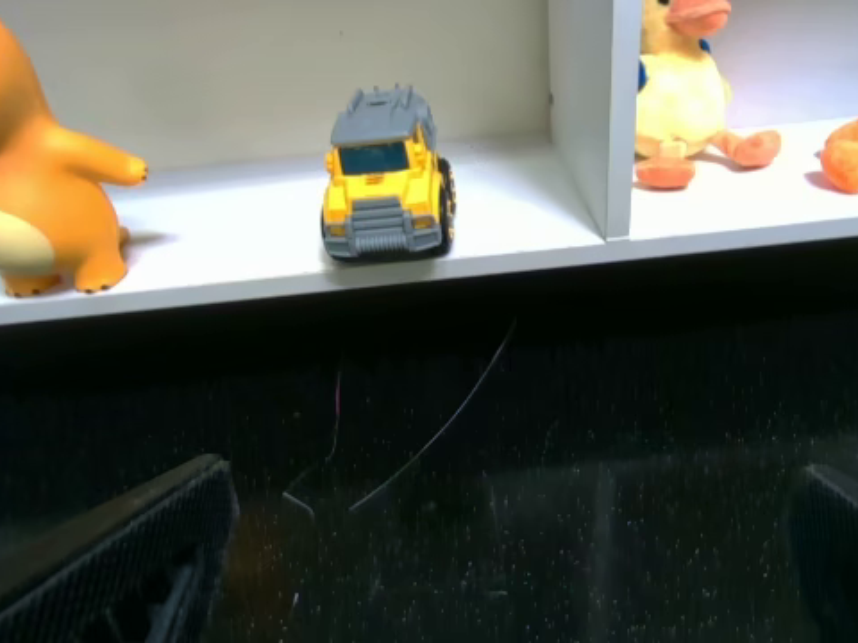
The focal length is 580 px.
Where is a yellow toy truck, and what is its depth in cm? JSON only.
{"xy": [390, 195], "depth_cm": 24.7}
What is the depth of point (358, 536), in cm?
27.4
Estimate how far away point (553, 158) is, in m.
0.395
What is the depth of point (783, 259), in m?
0.447
